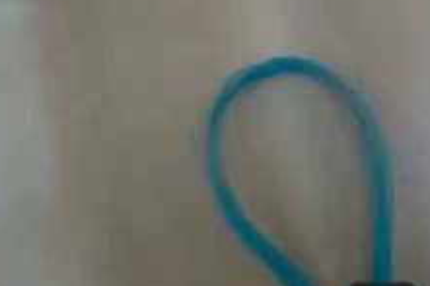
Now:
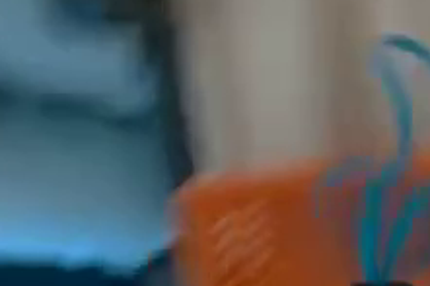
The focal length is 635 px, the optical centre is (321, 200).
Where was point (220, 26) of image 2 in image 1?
out of view
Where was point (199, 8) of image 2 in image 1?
out of view
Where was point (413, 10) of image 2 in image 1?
out of view
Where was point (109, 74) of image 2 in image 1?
out of view
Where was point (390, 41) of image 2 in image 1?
out of view
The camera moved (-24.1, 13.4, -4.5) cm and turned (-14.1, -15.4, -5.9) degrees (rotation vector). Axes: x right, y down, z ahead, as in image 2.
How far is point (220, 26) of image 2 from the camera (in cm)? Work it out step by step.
In image 1: out of view, so can't triangulate
Depth ≈ 26.4 cm
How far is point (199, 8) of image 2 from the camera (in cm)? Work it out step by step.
In image 1: out of view, so can't triangulate
Depth ≈ 26.5 cm
